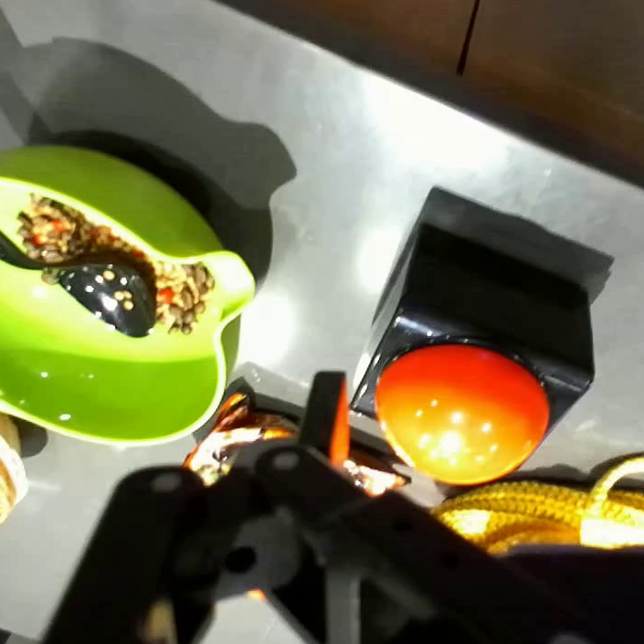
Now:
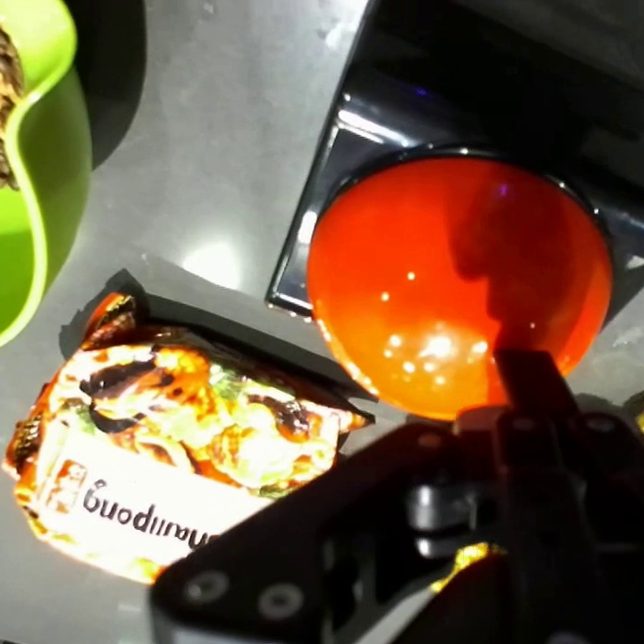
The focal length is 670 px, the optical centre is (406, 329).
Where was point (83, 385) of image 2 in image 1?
[214, 455]
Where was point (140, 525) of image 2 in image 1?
hidden
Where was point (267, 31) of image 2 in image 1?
[344, 249]
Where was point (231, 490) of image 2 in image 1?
hidden
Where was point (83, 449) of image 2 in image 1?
hidden
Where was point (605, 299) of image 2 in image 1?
[536, 418]
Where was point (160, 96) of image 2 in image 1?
[277, 280]
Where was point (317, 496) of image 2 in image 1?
on the gripper
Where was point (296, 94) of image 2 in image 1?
[360, 281]
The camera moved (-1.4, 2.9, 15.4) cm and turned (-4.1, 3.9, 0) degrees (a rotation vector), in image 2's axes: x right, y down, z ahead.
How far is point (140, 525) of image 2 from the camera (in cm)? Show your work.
Match in image 1: hidden, so can't triangulate
Depth ≈ 33.3 cm
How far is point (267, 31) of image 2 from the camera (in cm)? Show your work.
Match in image 1: (344, 249)
Lens distortion: small
With the camera's turn undone = (344, 249) rotated by (4.1, -3.9, 0) degrees = (297, 199)
Disparity in y = 199 - 31 = 168 px
Pixels from centre = 199 - 329 = -130 px
Depth = (focal length · move down - pixels from centre · move ahead) / disparity = (670 · 2.9 - (-130) · 15.4) / 168 = (1943 - (-2002)) / 168 = 3945 / 168 = 23.5 cm
